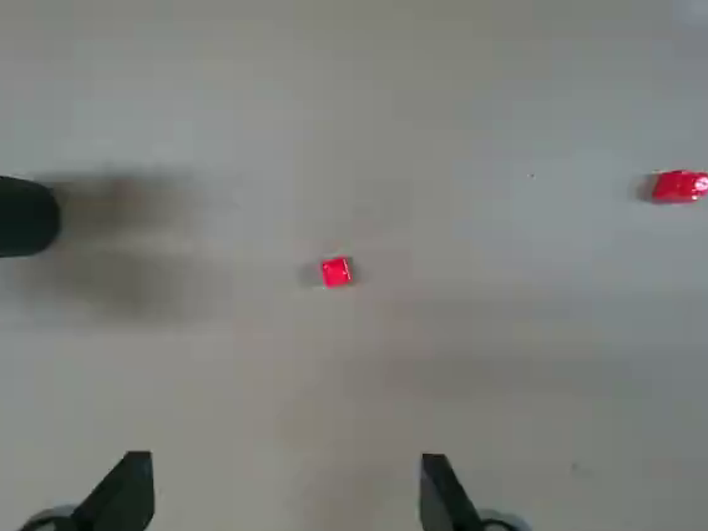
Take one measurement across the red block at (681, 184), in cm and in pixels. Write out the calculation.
True span: about 3.9 cm
Opposite edges: (681, 171), (681, 203)
Span in pixels = 203 - 171 = 32 px
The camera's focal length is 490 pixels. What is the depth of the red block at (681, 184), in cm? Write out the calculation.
Distance from the camera = focal length * true span / span in pixels = 490 * 3.9 / 32 = 59.7 cm
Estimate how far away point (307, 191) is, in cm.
61.6
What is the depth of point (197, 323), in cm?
64.0
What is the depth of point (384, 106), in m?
0.60
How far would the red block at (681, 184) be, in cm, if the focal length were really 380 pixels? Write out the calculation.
Distance from the camera = focal length * true span / span in pixels = 380 * 3.9 / 32 = 46.3 cm
